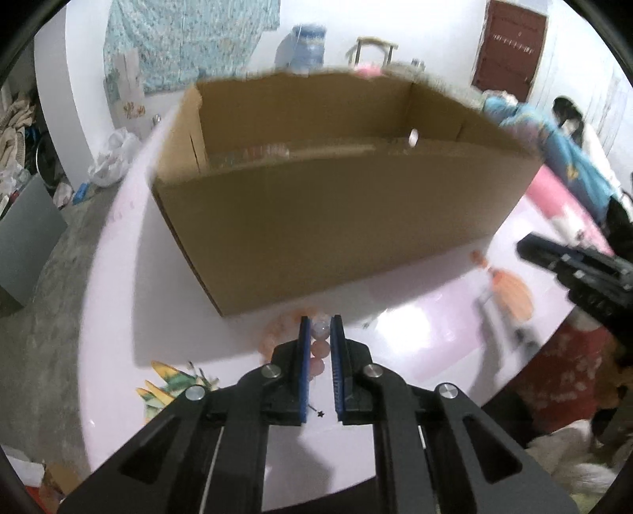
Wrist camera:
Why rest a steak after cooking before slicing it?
So it keeps more of its juices
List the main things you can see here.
cardboard box, pink beaded band, round table, water jug, door, gripper jaws
checking depth order, the spot at pixel (x=393, y=157) or the spot at pixel (x=364, y=259) nearer the camera?
The spot at pixel (x=393, y=157).
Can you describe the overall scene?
A gripper reaches over a pale, glossy table holding an open brown carton and a few small items, including a beaded loop. Behind it is a cluttered room with white walls, a reddish-brown door and a blue water jug. Another dark mechanical part and some fabric are visible on the right.
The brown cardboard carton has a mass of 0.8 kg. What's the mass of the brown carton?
The brown carton has a mass of 0.8 kg.
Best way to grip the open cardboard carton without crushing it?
Pinch one side wall gently near the rim
The box at (x=340, y=222): less than 9.1 inches from camera? Yes or no?
Yes.
